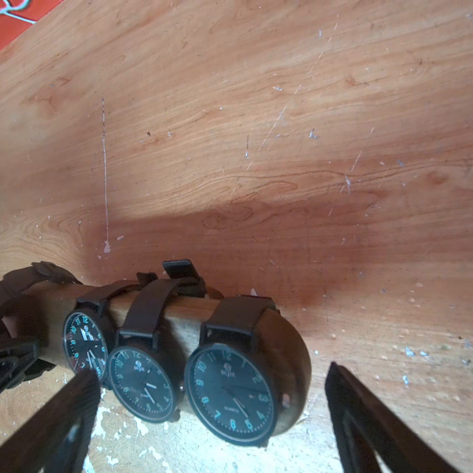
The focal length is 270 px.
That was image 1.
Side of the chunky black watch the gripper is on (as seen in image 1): right
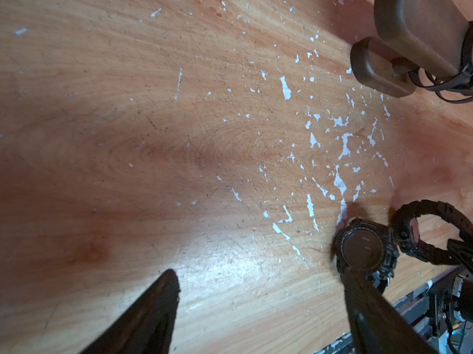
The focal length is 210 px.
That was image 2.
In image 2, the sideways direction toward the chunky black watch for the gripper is right.
